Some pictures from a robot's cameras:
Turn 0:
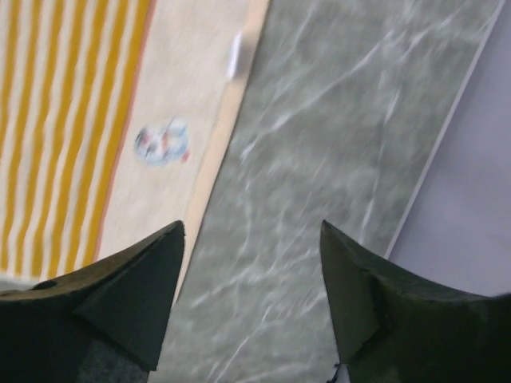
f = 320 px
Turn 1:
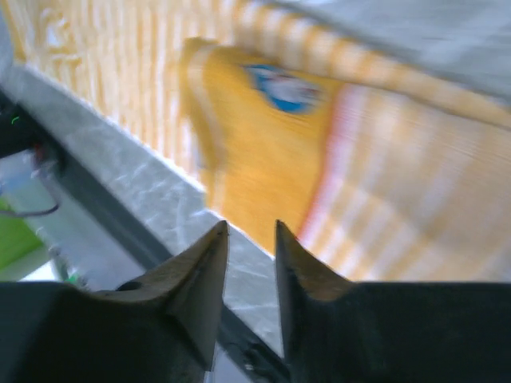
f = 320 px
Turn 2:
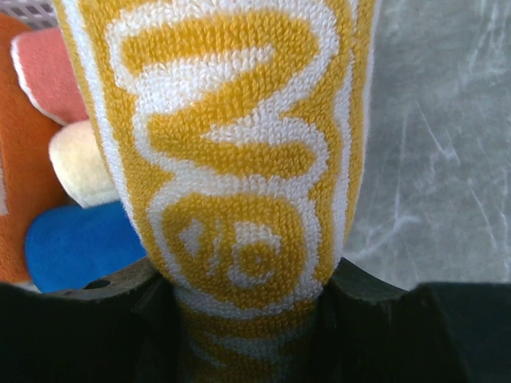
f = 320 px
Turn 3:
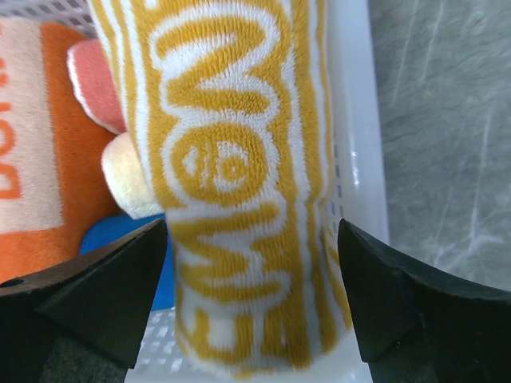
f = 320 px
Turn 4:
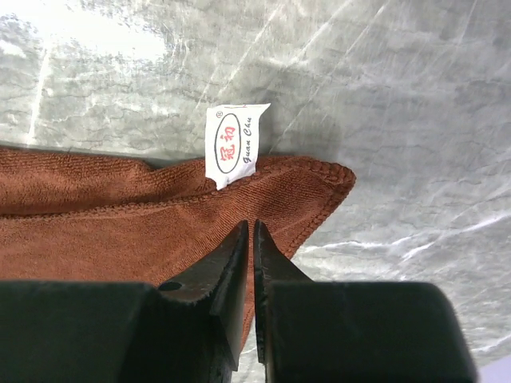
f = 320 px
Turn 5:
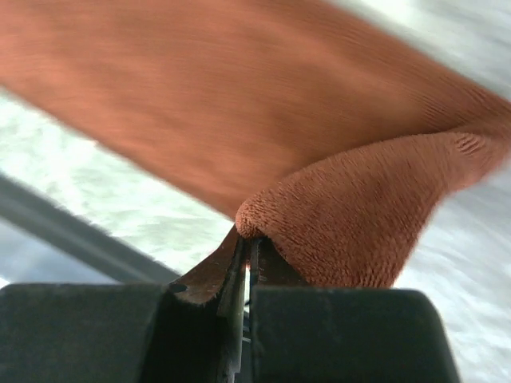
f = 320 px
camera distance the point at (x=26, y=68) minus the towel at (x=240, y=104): 3.3 cm.
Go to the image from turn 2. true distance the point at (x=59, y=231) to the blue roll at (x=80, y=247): 1.7 cm.
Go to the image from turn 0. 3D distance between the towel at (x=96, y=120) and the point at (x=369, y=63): 25.3 cm.
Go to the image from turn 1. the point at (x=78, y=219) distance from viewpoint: 60.8 cm.
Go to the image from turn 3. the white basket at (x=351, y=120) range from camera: 14.3 cm.
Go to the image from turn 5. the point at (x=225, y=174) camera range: 20.0 cm.
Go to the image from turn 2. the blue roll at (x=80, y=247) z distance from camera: 20.9 cm.
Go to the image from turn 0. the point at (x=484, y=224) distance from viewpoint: 27.4 cm.
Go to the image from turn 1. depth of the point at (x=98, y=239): 59.6 cm.
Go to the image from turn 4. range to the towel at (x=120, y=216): 17.0 cm.
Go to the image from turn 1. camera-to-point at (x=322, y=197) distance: 21.6 cm.
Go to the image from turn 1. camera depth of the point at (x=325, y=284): 7.5 cm.
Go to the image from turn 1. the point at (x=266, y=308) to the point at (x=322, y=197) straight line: 19.0 cm.
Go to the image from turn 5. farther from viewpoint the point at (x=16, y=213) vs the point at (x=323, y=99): The point at (x=16, y=213).
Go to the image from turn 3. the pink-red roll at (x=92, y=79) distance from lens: 19.8 cm.
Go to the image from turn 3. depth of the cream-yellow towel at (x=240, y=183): 11.2 cm.
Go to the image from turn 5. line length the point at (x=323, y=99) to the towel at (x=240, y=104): 4.3 cm.
